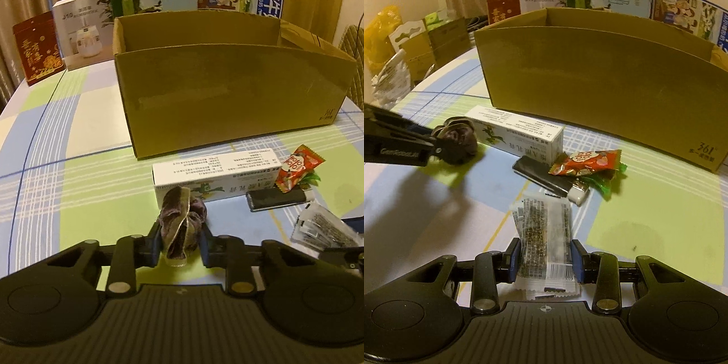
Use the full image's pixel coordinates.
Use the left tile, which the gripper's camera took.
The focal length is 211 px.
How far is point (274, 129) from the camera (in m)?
0.269
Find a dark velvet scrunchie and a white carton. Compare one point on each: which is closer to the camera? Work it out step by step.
Dark velvet scrunchie: pixel (184, 223), depth: about 13.3 cm
White carton: pixel (215, 173), depth: about 18.8 cm
Compare the depths: 13.3 < 18.8
Closer to the camera: dark velvet scrunchie
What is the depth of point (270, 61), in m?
0.177
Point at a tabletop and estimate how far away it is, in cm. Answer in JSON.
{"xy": [54, 166], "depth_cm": 24.2}
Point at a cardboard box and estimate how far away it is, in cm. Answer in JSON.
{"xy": [231, 90], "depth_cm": 19.9}
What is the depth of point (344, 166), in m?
0.242
